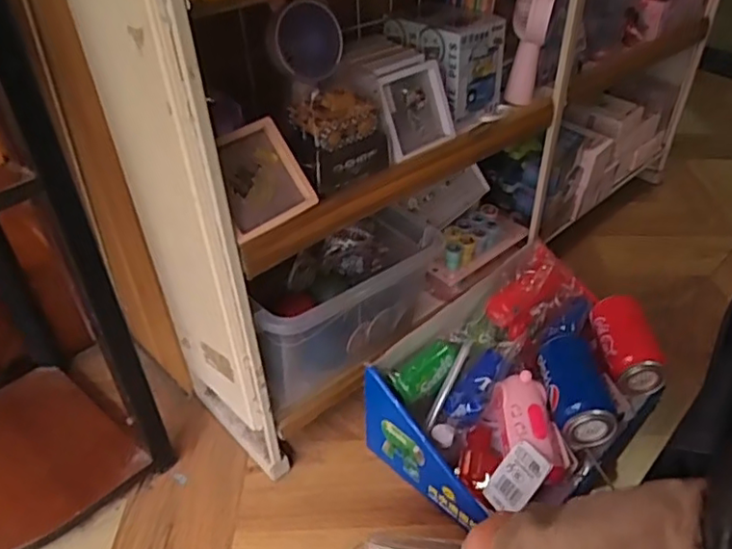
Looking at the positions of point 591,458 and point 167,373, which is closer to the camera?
point 591,458

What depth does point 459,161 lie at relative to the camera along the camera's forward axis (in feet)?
2.20

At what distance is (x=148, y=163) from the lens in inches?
21.10

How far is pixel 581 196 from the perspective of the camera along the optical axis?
0.96 meters

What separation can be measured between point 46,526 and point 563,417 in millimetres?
553

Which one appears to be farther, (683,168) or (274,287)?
(683,168)

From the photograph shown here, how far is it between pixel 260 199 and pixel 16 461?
44.5cm

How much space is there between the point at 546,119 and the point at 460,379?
0.34 m

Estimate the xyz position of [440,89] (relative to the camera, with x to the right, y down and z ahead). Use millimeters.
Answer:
(81, -201, 662)

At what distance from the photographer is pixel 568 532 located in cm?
36.3

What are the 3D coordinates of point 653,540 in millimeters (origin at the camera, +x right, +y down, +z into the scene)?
(157, 146, 323)

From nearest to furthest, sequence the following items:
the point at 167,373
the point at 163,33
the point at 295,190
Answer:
the point at 163,33
the point at 295,190
the point at 167,373

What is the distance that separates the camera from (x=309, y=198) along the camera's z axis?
561mm

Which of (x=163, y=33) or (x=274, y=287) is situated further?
(x=274, y=287)

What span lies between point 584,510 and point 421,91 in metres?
0.44

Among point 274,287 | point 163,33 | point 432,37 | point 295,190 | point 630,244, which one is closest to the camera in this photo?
point 163,33

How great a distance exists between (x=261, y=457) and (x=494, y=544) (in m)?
0.40

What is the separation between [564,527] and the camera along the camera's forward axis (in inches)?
14.49

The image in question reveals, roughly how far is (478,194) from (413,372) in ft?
0.99

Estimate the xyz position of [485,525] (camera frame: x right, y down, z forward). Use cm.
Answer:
(8.9, 18.5, 44.6)

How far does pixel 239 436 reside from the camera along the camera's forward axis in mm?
766

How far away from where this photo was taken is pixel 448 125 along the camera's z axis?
670 millimetres

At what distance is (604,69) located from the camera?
0.83 m
